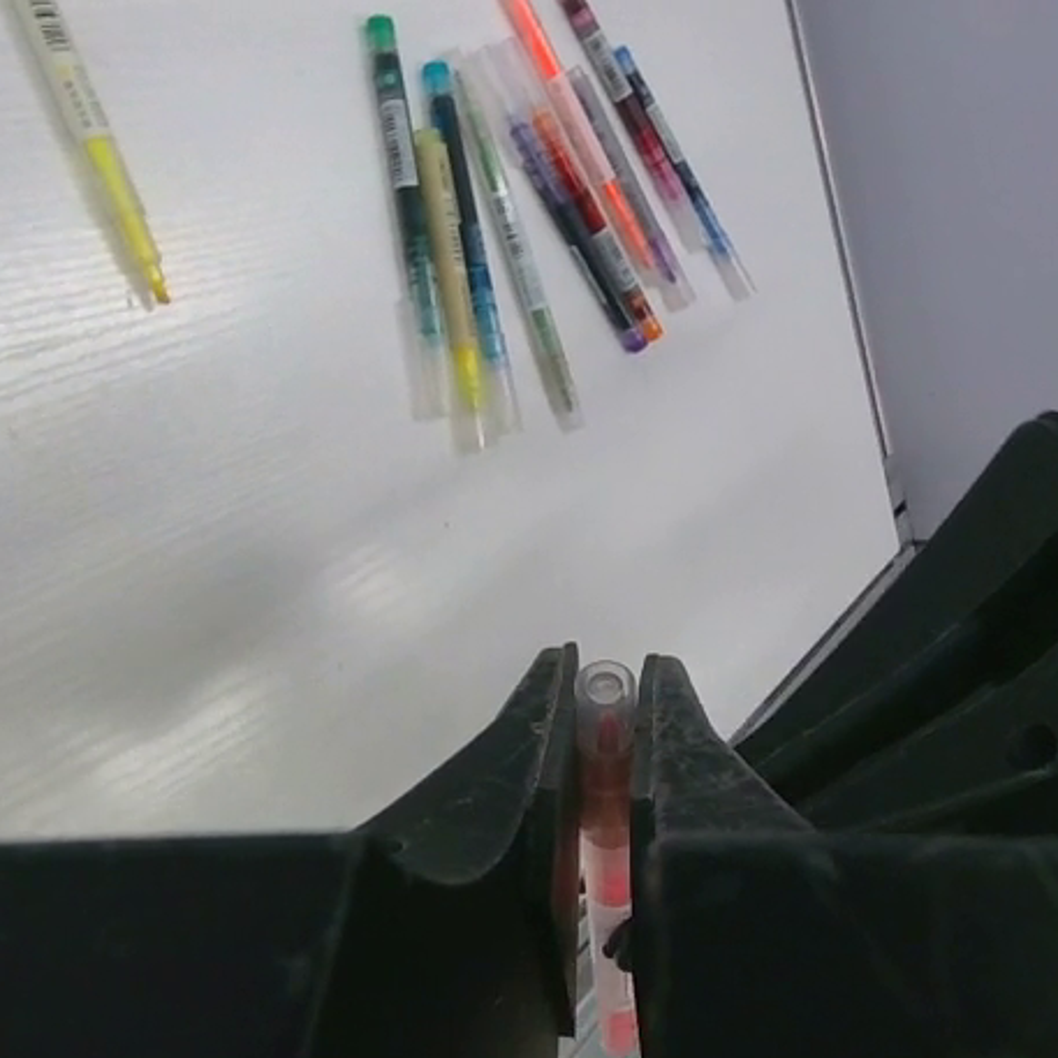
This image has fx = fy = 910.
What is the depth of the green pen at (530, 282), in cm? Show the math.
Actual size ≈ 14.8 cm
Endpoints: (464, 59), (574, 427)
Apparent size = √((574 - 464)² + (427 - 59)²) = 384 px
Distance from the camera = focal length · actual size / apparent size = 910 · 14.8 / 384 = 35.1 cm
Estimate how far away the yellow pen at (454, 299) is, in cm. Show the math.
Actual size ≈ 11.7 cm
Endpoints: (430, 127), (476, 448)
Apparent size = √((476 - 430)² + (448 - 127)²) = 324 px
Distance from the camera = focal length · actual size / apparent size = 910 · 11.7 / 324 = 32.9 cm
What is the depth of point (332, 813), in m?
0.306
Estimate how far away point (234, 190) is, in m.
0.279
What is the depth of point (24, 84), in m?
0.236
